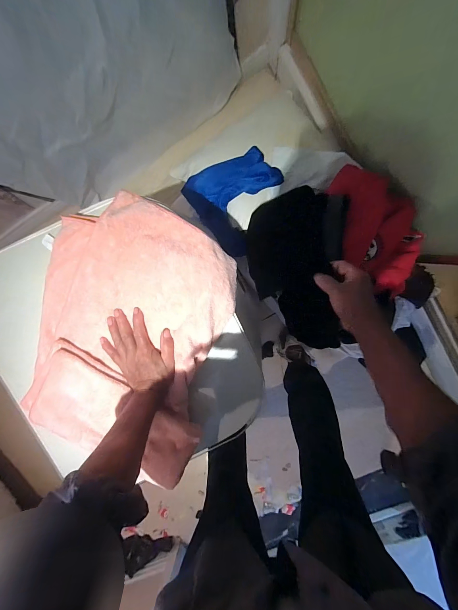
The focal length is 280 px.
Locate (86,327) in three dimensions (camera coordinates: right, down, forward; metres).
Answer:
(-0.273, 0.042, 0.528)

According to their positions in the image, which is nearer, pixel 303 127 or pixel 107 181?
pixel 303 127

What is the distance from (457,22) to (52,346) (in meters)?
1.04

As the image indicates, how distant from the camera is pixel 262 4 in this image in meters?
0.76

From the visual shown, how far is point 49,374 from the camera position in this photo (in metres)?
0.53

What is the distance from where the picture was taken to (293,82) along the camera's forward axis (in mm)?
828

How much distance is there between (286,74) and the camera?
843 millimetres

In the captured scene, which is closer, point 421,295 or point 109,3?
point 109,3

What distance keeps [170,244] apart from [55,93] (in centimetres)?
49.4

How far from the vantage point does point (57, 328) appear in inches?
20.96

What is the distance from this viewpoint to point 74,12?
0.50 meters

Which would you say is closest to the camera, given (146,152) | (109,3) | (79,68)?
(109,3)

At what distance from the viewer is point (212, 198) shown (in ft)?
2.50

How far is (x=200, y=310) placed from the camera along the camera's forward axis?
19.04 inches

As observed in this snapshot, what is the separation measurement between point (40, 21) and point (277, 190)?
56.4 centimetres

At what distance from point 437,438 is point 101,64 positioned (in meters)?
0.91

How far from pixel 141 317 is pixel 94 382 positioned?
0.514 ft

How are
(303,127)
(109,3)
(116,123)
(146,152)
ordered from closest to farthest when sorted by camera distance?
(109,3) < (303,127) < (116,123) < (146,152)

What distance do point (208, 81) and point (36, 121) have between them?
483 millimetres

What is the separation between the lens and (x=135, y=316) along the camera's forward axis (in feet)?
1.69

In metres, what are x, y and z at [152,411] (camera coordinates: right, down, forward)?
(-0.134, 0.186, 0.480)

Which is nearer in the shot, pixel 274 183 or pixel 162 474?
pixel 162 474

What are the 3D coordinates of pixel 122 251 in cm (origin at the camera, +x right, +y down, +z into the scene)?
(-19.2, -9.6, 49.4)
